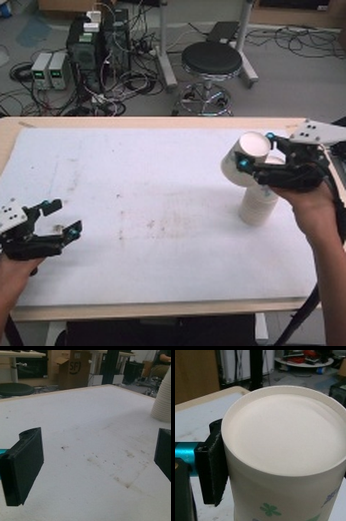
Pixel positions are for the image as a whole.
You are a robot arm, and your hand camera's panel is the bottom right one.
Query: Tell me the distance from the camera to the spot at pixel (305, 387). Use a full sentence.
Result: The distance between the camera and the spot at pixel (305, 387) comes out to 2.41 m.
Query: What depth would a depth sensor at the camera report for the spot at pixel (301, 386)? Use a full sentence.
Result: Along the camera's viewing axis, the spot at pixel (301, 386) is 2.43 m out.
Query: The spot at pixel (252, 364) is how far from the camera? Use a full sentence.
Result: The spot at pixel (252, 364) appears at a camera distance of 1.48 m.
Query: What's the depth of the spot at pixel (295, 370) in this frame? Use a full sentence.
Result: From the lens, the spot at pixel (295, 370) is about 2.89 m away.
